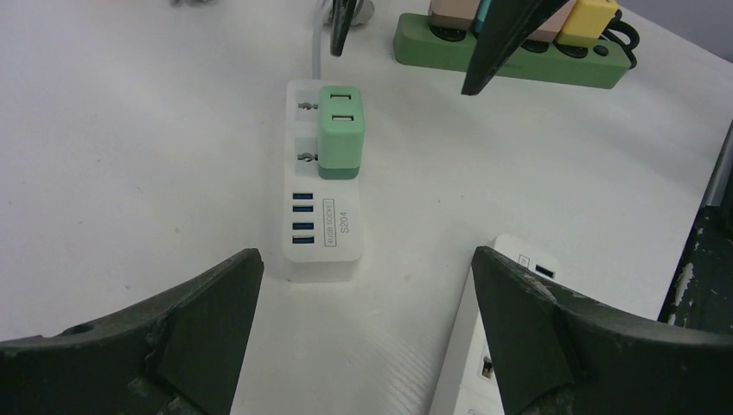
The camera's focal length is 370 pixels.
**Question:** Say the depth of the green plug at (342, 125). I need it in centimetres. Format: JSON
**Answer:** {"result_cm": 21.0}

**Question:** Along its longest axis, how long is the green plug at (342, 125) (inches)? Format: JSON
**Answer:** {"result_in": 2.3}

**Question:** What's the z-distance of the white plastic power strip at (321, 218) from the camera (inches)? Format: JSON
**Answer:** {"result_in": 9.0}

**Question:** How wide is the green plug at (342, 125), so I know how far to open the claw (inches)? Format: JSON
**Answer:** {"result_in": 1.0}

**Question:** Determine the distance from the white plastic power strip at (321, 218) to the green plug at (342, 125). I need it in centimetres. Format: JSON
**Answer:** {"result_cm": 5.8}

